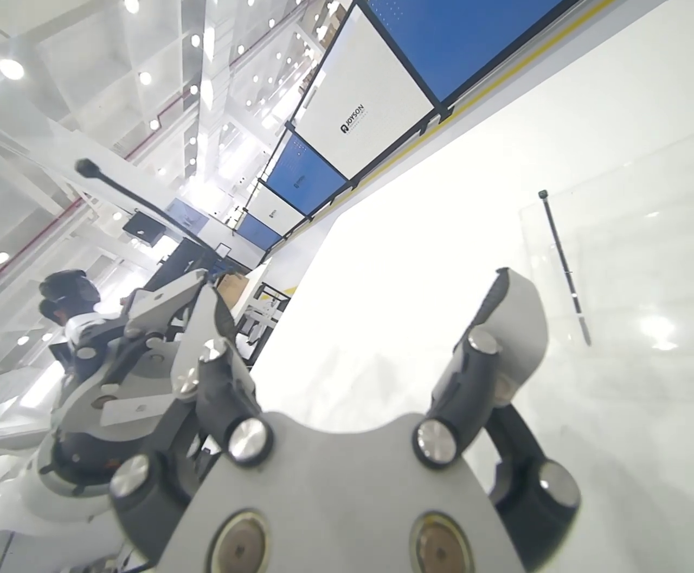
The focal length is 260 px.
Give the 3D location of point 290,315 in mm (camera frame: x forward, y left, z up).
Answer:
(561, 141, -98)

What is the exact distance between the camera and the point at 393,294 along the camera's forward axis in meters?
0.311

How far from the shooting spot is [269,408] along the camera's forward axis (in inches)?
15.46

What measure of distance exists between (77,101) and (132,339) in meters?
5.853

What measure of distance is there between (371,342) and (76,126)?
235.92 inches

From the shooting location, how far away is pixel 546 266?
18.4 centimetres

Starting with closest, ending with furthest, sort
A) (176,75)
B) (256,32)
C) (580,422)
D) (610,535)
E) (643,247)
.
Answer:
(610,535), (580,422), (643,247), (176,75), (256,32)

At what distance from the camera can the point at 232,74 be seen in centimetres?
500.7

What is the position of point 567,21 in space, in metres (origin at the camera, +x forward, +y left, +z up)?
(1.432, -1.252, 1.471)

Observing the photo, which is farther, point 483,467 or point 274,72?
point 274,72

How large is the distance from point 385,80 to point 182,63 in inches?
185.60

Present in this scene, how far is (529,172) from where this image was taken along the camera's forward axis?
0.246 m

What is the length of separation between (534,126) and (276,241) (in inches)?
185.56

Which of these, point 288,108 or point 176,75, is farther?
point 288,108

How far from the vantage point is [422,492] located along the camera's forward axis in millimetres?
50

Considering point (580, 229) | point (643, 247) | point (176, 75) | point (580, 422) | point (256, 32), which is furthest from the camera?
point (256, 32)

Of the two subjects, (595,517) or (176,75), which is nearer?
(595,517)

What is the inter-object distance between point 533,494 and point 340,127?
2.934m

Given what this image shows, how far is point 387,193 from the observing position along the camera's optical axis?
0.517m

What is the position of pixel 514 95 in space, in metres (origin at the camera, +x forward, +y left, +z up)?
(1.450, -0.950, 1.045)

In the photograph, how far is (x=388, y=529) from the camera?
0.046 meters

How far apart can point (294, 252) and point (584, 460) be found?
11.832ft

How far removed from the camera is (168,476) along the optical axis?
0.062 m
